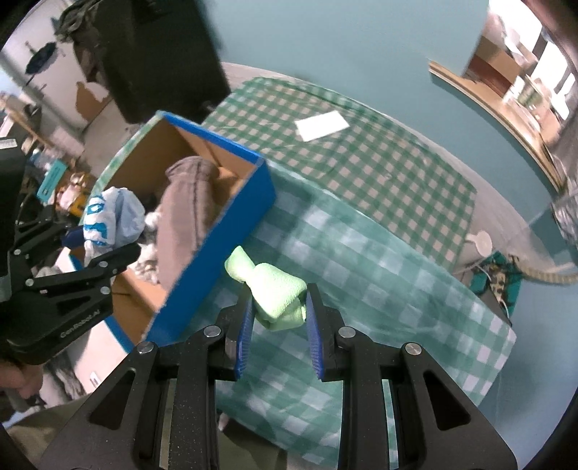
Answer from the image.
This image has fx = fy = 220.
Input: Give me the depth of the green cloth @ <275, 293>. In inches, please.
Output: 4.2 in
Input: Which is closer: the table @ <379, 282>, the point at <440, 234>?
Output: The table @ <379, 282>
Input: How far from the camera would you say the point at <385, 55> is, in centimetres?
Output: 47.6 cm
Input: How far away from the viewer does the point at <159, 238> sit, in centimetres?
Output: 31.0 cm
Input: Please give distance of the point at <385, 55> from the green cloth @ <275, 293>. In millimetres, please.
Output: 780 mm
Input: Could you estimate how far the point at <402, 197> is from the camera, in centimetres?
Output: 67.6 cm
